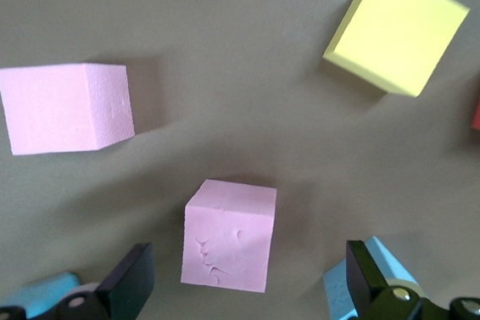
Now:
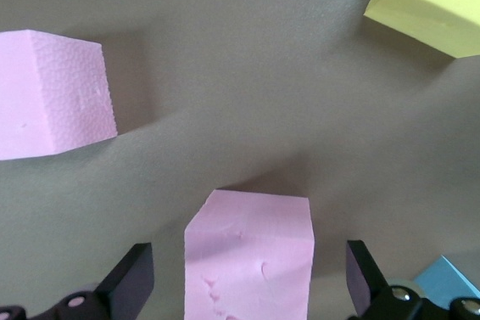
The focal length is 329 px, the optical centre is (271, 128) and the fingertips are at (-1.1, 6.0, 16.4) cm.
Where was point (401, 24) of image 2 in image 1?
[347, 67]
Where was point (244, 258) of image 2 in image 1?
[226, 227]
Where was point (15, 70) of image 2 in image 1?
[73, 90]
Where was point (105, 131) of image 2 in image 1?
[127, 132]
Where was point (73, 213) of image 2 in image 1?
[97, 192]
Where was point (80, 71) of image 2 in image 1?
[112, 88]
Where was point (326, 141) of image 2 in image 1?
[291, 147]
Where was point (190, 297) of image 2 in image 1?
[187, 253]
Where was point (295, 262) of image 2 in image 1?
[260, 231]
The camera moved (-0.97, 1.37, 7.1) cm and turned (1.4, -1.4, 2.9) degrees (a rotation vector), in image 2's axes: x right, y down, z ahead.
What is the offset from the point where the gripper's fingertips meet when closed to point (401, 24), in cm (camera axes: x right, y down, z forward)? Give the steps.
In image 1: (347, 67)
Lens distortion: small
Corrected for the turn = (347, 67) rotated by (-1.4, 1.4, -2.9) degrees = (352, 71)
Shift in x = 352 - 401 = -49 px
Pixels from centre = 352 - 271 = 81 px
Depth = (focal length × move right - pixels from centre × move ahead) / shift = (329 × (-0.97) - 81 × 7.1) / (-49) = (-319.13 - 575.1) / (-49) = -894.23 / (-49) = 18.2 cm
Right of the camera = (x - centre x) × depth / focal length = (401 - 271) × 18.2 / 329 = 7.2 cm
Down from the camera = (y - centre y) × depth / focal length = (24 - 128) × 18.2 / 329 = -5.8 cm
From the fingertips = (right, down, depth) - fingertips = (7.2, -5.8, 18.2) - (-1.1, 6.0, 16.4) = (8.3, -11.8, 1.8) cm
Would closing now pinch that exact spot? no
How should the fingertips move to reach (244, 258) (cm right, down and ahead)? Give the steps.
In image 1: (226, 227)
Lens distortion: small
Corrected for the turn = (226, 227) rotated by (-1.4, 1.4, -2.9) degrees = (239, 237)
Shift in y = 237 - 258 = -21 px
Pixels from centre = 237 - 128 = 109 px
Depth = (focal length × move down - pixels from centre × move ahead) / shift = (329 × 1.37 - 109 × 7.1) / (-21) = (450.73 - 773.9) / (-21) = -323.17 / (-21) = 15.4 cm
Right of the camera = (x - centre x) × depth / focal length = (244 - 271) × 15.4 / 329 = -1.3 cm
Down from the camera = (y - centre y) × depth / focal length = (258 - 128) × 15.4 / 329 = 6.1 cm
From the fingertips = (right, down, depth) - fingertips = (-1.3, 6.1, 15.4) - (-1.1, 6.0, 16.4) = (-0.2, 0.1, -1.0) cm
Would closing now pinch that exact spot? yes
